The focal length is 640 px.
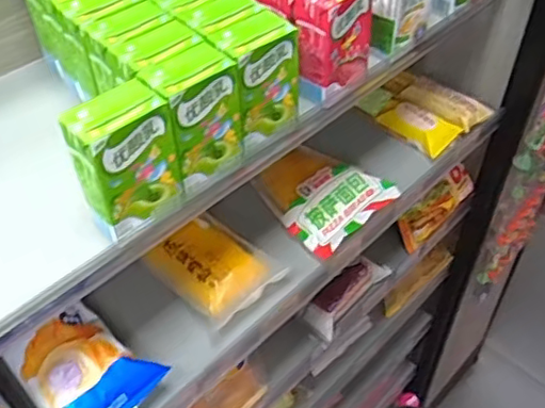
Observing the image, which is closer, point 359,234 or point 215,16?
point 215,16

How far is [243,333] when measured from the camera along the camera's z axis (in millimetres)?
647

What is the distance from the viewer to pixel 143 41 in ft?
1.658

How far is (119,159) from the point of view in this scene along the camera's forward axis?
0.451 meters

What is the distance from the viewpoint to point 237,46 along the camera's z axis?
0.495 metres

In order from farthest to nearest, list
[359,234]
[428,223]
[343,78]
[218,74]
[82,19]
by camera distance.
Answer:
1. [428,223]
2. [359,234]
3. [343,78]
4. [82,19]
5. [218,74]

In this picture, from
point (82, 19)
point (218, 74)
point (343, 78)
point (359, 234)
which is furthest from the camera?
point (359, 234)

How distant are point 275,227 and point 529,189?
1.670 feet

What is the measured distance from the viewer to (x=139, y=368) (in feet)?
1.896

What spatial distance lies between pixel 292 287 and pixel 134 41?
0.988ft

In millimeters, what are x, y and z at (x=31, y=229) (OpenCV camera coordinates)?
(-198, 21, 546)

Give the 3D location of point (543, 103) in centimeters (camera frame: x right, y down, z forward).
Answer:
(34.8, -12.8, 79.8)

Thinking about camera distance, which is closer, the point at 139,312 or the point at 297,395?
the point at 139,312

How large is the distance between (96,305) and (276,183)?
9.52 inches

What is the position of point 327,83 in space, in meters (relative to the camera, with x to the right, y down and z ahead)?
(0.053, -0.113, 0.594)

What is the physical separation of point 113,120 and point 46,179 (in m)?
0.171

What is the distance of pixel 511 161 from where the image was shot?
0.892 metres

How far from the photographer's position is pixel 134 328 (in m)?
0.653

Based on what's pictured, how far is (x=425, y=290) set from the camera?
109.6 cm

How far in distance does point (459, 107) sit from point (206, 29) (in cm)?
43.3

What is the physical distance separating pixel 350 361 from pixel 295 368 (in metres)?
0.250

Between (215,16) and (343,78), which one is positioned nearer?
(215,16)

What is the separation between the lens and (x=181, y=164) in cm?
50.4
